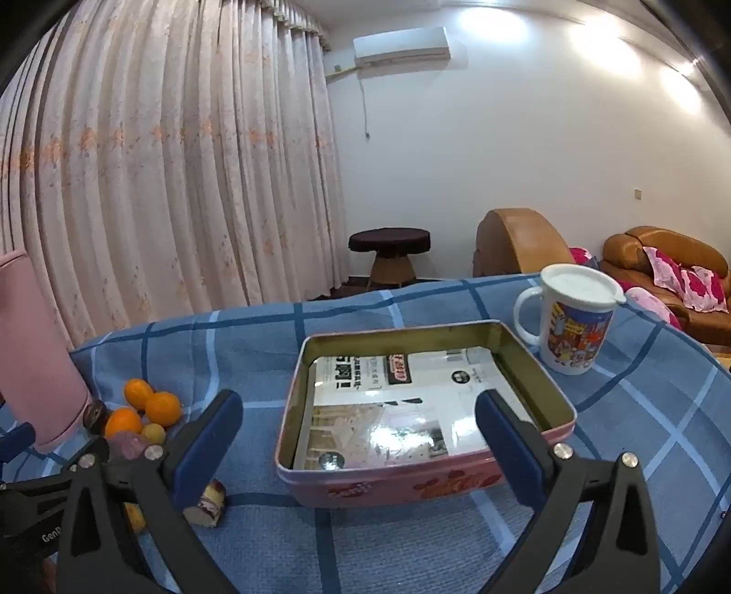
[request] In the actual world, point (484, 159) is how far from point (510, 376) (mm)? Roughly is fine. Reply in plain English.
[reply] Around 2296 millimeters, point to point.
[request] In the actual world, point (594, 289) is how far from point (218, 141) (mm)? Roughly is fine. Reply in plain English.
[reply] Around 1557 millimeters, point to point.
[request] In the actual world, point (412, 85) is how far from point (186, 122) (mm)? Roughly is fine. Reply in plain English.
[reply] Around 1857 millimeters, point to point.
